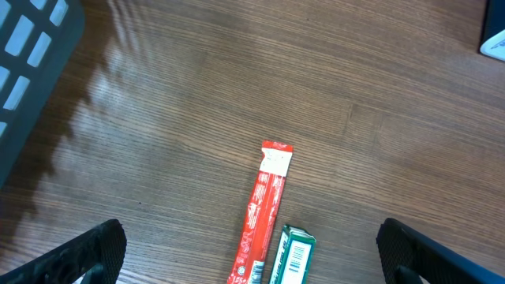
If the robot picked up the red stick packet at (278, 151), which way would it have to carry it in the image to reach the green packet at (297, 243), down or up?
down
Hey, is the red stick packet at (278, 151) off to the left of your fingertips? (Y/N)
N
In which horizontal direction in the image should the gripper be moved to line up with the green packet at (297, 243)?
right
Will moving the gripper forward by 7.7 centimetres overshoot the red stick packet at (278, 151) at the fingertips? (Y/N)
N
